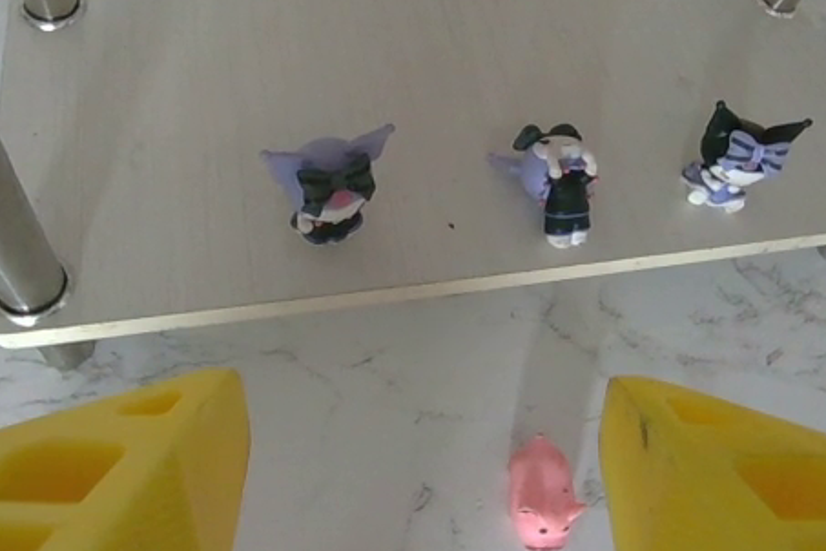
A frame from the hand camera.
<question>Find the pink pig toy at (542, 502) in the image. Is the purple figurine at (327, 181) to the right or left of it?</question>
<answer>left</answer>
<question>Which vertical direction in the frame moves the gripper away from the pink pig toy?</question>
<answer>up</answer>
